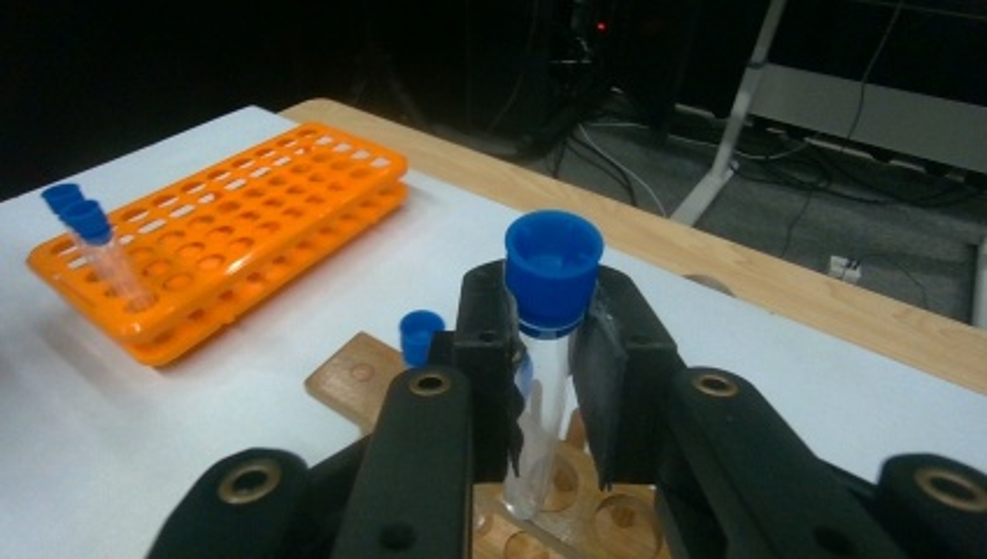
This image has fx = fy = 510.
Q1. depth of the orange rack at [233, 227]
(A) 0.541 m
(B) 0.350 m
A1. B

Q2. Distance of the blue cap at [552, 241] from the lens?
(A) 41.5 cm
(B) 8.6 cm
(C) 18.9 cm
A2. B

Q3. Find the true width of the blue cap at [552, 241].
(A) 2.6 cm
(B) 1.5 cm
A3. B

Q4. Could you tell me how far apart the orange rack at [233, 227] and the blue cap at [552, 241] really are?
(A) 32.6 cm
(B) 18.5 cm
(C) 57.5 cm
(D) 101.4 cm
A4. A

